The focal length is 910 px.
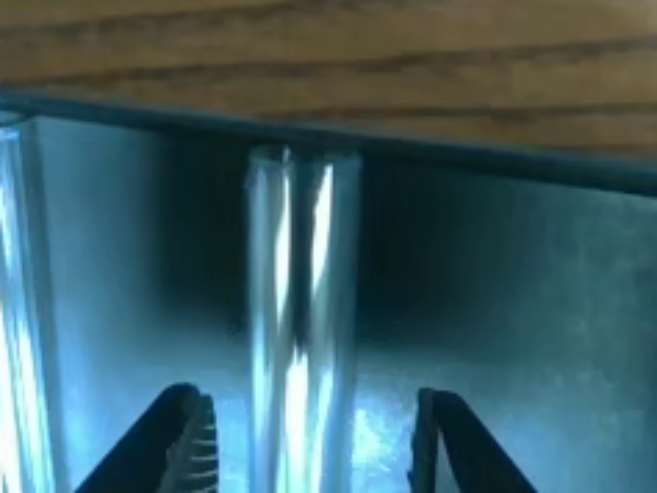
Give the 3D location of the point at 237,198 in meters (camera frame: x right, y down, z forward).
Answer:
(-0.015, -0.008, 0.148)

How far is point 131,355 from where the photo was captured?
15.6 cm

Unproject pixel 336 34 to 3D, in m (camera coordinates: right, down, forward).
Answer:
(0.001, -0.033, 0.140)

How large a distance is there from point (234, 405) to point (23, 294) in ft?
0.132

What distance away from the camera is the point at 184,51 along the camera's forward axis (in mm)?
143

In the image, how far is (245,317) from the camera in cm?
15.2

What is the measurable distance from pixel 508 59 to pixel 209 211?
2.11 inches

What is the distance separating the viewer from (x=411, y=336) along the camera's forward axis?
15.1 cm

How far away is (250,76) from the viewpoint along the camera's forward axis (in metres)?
0.142

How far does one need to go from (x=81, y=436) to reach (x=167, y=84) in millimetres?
63

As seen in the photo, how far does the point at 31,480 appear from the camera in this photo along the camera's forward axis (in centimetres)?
16.1

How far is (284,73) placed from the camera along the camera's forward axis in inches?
5.58

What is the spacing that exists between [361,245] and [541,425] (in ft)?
0.137

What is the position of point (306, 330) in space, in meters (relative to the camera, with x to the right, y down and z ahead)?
(-0.004, 0.013, 0.150)

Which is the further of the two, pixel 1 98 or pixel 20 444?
pixel 20 444

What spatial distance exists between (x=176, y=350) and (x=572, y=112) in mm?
75

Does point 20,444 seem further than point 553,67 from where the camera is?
Yes

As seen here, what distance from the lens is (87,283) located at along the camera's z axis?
15.4 cm

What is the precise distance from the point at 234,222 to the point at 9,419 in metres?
0.053

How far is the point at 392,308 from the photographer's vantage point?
0.150 meters
